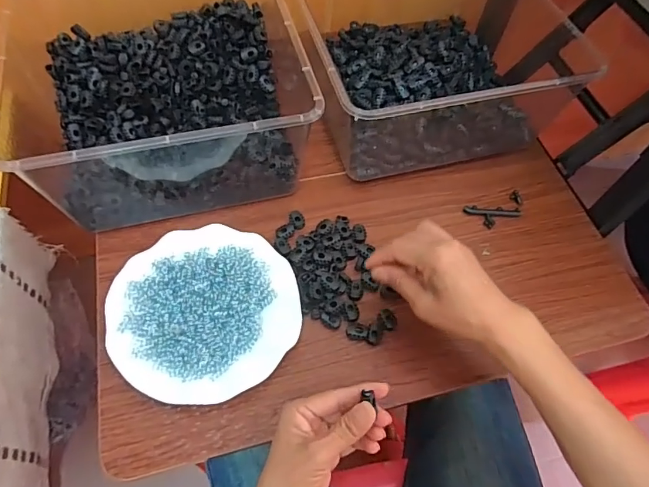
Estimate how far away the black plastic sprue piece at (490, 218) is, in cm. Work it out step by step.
Edge pixels: (462, 210), (521, 214)
Actual size ≈ 7.4 cm
Size in the image = √((521 − 462)² + (214 − 210)²) = 59 px
Focal length ≈ 450 px
Distance from the camera = focal length × actual size / size in the image = 450 × 7.4 / 59 = 56.4 cm
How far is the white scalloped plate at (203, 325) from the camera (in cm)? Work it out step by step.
Edge pixels: (103, 310), (301, 310)
Actual size ≈ 20.2 cm
Size in the image = 301 − 103 = 198 px
Distance from the camera = focal length × actual size / size in the image = 450 × 20.2 / 198 = 45.9 cm
